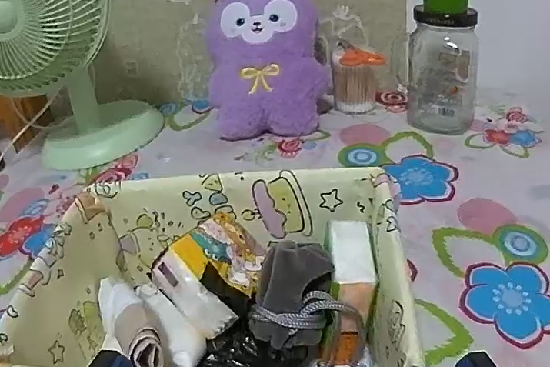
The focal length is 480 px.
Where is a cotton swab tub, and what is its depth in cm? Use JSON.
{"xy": [355, 81], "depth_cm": 55.4}
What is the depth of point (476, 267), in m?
0.343
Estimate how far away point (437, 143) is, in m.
0.501
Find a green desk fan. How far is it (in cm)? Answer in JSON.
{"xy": [27, 28], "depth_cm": 38.9}
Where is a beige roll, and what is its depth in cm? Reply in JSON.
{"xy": [150, 351], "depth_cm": 22.2}
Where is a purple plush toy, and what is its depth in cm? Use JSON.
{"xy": [269, 55], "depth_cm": 50.6}
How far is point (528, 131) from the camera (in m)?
0.514
